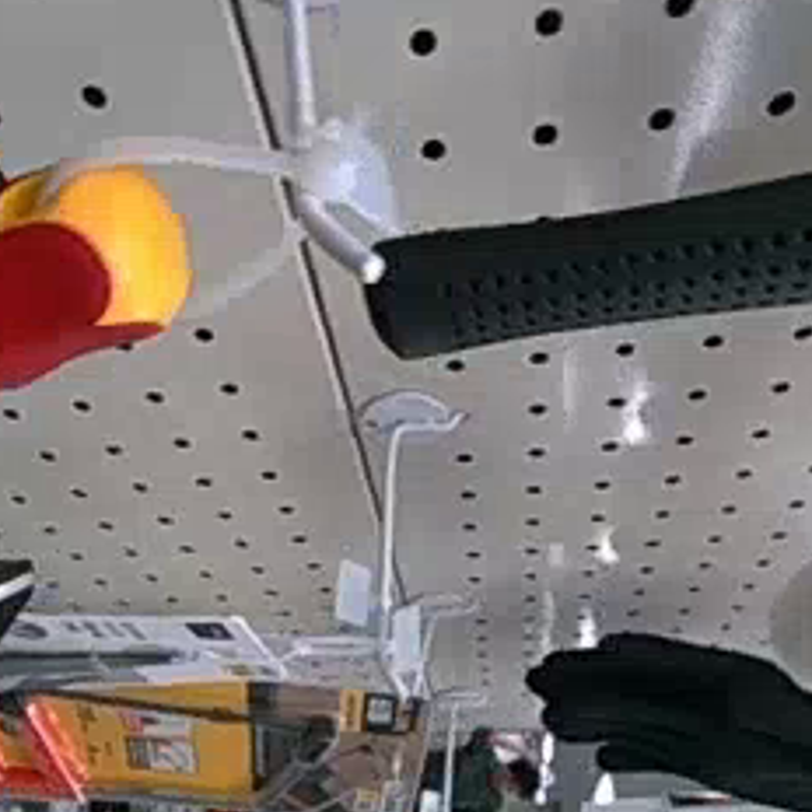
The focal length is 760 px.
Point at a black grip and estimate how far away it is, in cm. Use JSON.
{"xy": [733, 236], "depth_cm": 12.0}
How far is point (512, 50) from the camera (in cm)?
17.9
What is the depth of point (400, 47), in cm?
17.9
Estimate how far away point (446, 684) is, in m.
0.54
